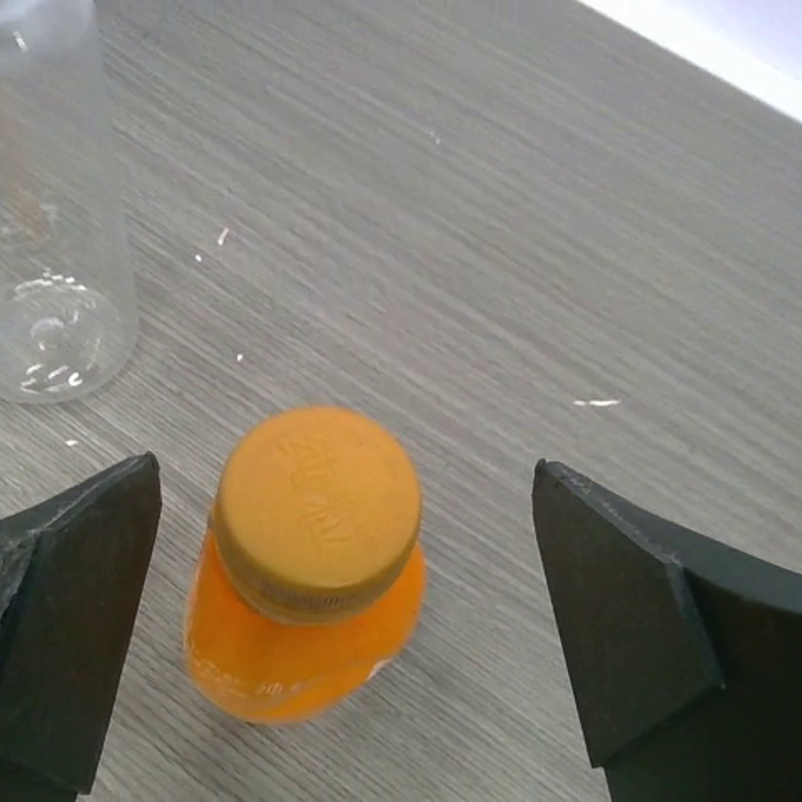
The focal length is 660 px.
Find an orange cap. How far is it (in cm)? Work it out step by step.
Position in the image: (316, 505)
Edge pixels: (316, 408), (316, 622)
Span in pixels = 622 - 408 = 214 px
Physical span ≈ 3.9 cm
Distance from the camera = focal length × physical span / span in pixels = 660 × 3.9 / 214 = 12.0 cm
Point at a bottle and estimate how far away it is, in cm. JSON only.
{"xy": [306, 597], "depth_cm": 11.0}
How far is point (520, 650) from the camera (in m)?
0.231
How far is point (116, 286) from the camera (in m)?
0.229
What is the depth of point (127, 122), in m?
0.328
